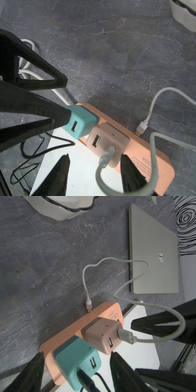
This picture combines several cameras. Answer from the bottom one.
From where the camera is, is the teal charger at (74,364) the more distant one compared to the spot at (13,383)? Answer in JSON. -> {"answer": true}
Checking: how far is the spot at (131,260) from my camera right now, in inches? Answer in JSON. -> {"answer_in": 11.6}
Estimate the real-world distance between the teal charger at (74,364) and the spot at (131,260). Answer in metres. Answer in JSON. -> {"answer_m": 0.258}
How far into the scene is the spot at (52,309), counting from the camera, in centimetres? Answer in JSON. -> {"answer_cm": 16.3}
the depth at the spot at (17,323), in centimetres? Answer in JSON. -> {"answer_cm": 12.8}
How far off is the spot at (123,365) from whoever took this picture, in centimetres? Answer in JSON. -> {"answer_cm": 7.9}
